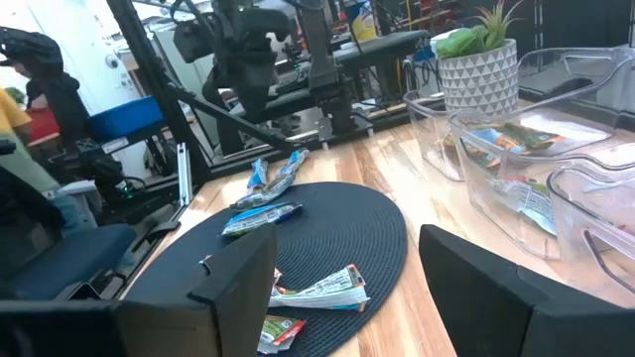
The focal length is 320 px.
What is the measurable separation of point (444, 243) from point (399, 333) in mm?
210

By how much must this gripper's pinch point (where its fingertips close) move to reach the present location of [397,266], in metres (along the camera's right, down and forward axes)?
(0.070, 0.070, 0.223)

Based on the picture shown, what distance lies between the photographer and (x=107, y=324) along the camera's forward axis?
36 millimetres

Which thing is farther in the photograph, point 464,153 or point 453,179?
point 453,179

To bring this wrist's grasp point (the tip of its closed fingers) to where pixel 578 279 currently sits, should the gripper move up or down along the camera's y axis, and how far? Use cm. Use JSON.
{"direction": "down", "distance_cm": 6.4}

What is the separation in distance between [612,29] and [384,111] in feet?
10.319

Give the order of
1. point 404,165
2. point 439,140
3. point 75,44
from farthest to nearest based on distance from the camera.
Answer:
1. point 75,44
2. point 404,165
3. point 439,140

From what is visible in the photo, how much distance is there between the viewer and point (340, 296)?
0.295 m

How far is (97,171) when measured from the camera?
0.759m

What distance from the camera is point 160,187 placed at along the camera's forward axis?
0.786m

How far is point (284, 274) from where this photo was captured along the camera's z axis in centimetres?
37.6

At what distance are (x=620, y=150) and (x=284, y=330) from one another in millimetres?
458

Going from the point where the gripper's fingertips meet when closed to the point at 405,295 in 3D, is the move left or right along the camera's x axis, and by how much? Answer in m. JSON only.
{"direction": "right", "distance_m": 0.069}

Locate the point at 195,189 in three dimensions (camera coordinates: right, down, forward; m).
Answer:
(-0.291, 0.024, 0.765)

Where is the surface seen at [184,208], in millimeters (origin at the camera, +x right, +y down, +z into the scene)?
(-281, 60, 674)

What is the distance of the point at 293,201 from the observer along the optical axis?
1.687ft

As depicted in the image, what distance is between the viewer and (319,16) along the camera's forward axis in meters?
0.638

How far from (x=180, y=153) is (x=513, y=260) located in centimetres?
66.2

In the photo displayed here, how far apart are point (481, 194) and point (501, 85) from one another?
0.312 meters

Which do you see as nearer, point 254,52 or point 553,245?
point 553,245

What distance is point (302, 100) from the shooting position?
0.813m

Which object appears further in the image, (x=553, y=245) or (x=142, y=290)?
(x=142, y=290)

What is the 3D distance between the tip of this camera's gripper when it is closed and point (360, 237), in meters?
0.295

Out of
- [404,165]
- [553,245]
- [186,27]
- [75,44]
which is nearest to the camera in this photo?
[553,245]

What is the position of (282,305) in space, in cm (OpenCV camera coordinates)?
(-3.6, 12.5, 32.1)

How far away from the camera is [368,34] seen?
1.418m

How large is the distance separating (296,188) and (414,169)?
20.8 centimetres
